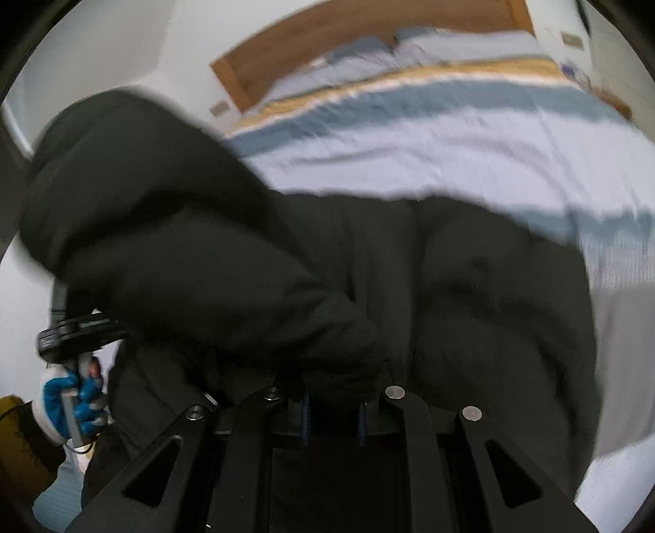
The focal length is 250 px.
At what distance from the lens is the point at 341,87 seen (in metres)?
0.826

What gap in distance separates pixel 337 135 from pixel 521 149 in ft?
1.212

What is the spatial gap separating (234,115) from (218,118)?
0.508 feet

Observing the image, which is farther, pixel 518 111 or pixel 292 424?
pixel 518 111

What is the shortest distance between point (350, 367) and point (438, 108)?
0.552 meters

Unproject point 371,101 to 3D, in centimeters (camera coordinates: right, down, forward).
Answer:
(10.9, -49.0, 56.6)

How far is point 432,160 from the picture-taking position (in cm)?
31.0

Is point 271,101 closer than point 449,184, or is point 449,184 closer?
point 449,184

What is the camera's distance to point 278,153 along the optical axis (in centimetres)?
57.5

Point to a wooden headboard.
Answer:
[363, 20]

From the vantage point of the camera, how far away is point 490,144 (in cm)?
28.3

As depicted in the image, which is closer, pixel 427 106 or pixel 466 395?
pixel 466 395

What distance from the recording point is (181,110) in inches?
53.89

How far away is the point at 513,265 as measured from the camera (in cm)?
12.4

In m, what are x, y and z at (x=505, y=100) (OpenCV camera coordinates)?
(0.389, -0.401, 0.355)

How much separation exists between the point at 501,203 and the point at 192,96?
201.9 cm

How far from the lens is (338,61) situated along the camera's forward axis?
838 mm

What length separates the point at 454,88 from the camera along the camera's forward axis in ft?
1.525
